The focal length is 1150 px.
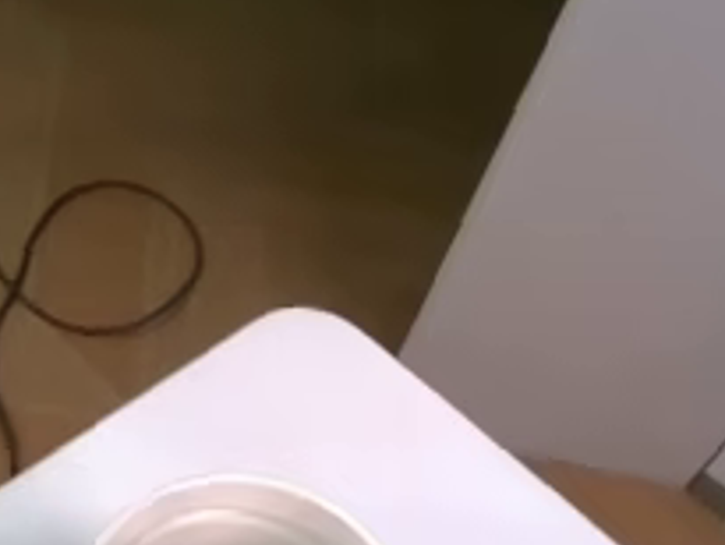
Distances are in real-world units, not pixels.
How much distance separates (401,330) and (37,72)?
0.672 meters

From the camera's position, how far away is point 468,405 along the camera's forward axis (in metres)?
1.311

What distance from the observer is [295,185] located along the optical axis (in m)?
1.671

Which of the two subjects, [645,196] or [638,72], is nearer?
[638,72]

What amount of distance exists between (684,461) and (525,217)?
43.4cm

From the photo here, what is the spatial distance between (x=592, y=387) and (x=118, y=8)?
40.27 inches

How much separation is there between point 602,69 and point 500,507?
0.683 metres

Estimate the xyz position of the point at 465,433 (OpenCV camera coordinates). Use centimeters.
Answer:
(3.7, 5.9, 41.7)

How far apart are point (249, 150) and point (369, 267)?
266 millimetres

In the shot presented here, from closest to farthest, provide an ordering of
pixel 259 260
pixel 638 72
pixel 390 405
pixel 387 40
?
pixel 390 405 → pixel 638 72 → pixel 259 260 → pixel 387 40

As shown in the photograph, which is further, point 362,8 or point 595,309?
point 362,8

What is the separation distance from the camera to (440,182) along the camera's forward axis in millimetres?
1764

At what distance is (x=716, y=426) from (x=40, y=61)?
1088 millimetres

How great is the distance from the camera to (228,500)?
0.855 ft

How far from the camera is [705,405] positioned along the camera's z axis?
4.267 feet

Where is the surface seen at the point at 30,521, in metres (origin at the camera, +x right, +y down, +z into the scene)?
(-0.103, 0.077, 0.343)

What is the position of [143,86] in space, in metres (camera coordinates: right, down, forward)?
(-0.330, -0.274, 1.741)

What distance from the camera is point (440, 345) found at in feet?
4.086

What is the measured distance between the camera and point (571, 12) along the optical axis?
3.206ft

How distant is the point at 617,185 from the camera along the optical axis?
1.095 m

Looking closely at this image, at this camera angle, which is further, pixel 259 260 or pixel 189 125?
pixel 189 125

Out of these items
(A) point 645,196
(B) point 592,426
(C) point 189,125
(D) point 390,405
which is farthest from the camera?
(C) point 189,125

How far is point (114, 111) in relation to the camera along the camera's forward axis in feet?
5.534
